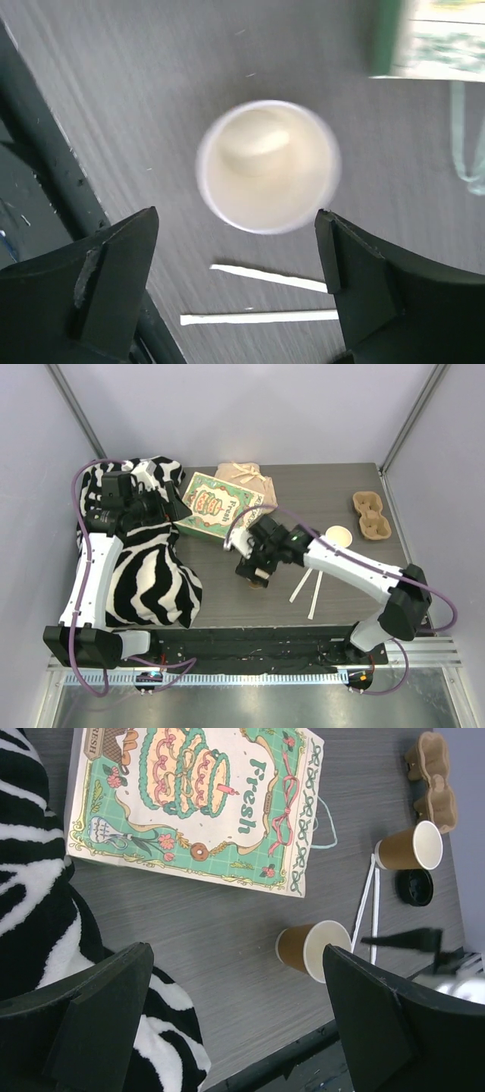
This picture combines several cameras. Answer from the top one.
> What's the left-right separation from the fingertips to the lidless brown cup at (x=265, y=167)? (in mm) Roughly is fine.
right: 23
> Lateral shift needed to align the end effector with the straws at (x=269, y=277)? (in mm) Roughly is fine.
right: 31
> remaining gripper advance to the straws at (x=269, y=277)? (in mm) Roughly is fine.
47
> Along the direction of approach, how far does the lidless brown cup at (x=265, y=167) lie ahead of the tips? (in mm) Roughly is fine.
108
